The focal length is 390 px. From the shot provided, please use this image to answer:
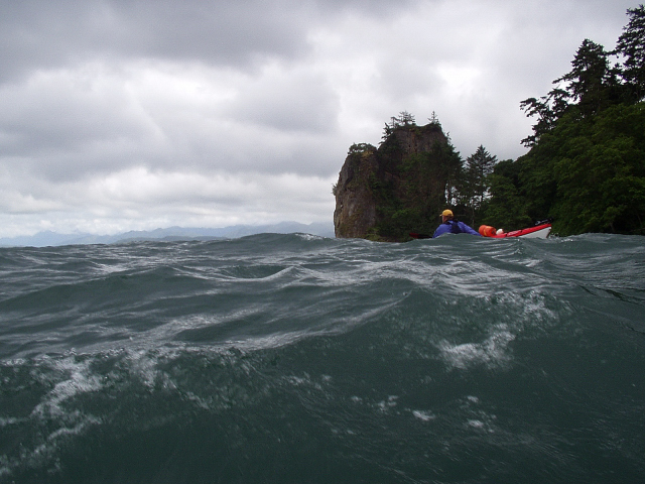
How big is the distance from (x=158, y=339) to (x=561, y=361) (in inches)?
129

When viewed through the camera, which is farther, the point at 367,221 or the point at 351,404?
the point at 367,221

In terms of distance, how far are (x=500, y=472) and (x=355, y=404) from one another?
858 millimetres

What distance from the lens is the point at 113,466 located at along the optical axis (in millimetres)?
1953

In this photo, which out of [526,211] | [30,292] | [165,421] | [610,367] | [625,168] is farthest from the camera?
[526,211]

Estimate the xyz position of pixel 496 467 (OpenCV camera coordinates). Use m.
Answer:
(0.86, 1.11, 1.93)

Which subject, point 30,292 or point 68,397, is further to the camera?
point 30,292

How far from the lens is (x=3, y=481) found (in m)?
1.86

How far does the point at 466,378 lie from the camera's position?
2689mm

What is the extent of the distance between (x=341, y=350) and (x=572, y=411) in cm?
156

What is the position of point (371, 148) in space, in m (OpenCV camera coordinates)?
(7.37, -14.06, 59.12)

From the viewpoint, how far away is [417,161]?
52.6 m

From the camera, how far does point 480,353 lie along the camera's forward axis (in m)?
2.98

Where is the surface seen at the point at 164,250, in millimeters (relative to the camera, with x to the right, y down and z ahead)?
(-4595, 250, 11422)

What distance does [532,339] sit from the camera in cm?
317

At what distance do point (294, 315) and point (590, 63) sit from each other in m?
40.4

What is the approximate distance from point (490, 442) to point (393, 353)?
3.39 feet

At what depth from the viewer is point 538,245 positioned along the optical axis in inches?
352

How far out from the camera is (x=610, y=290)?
4.50m

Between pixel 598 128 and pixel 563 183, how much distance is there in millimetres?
3840

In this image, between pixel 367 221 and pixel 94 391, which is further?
pixel 367 221

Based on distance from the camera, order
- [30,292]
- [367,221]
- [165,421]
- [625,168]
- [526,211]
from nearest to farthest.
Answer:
1. [165,421]
2. [30,292]
3. [625,168]
4. [526,211]
5. [367,221]

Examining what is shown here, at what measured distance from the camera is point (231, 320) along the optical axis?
13.4ft
